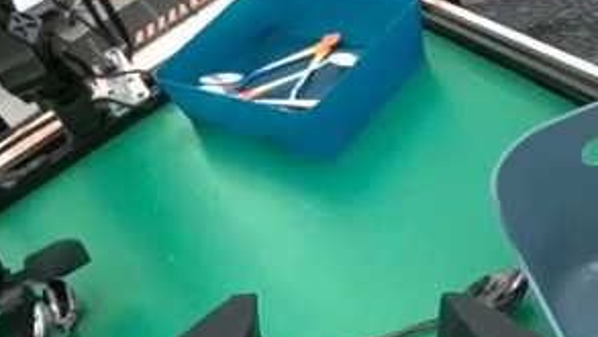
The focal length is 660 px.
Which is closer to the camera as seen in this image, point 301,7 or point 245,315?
point 245,315

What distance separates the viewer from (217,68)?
2.656ft

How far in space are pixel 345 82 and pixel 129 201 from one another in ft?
0.90

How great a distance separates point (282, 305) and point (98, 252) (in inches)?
9.53

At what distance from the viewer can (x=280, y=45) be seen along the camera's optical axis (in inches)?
32.37

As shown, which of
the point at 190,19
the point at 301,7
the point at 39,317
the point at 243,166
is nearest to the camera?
the point at 39,317

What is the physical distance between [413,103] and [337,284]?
219 millimetres

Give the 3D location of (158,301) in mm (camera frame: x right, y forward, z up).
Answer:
(-126, 585, -118)

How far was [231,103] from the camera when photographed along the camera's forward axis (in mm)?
656

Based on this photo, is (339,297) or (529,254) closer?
(529,254)

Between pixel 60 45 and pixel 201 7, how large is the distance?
2500 millimetres

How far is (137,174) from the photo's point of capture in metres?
0.75

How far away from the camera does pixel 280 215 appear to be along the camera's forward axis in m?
0.61

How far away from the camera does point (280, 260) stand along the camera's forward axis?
0.56 meters

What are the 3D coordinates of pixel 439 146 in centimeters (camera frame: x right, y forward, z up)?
(12.3, 59.5, 1.9)

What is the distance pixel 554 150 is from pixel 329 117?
0.25m

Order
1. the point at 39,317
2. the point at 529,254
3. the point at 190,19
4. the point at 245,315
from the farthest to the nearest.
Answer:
the point at 190,19 → the point at 39,317 → the point at 529,254 → the point at 245,315

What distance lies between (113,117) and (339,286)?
433 mm

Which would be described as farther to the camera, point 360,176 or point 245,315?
point 360,176

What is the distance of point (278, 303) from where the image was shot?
53.1 cm

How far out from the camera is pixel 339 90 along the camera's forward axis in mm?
610

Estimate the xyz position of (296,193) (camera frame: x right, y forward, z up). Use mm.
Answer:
(-2, 623, -23)

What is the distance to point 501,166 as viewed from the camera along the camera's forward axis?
1.234 feet
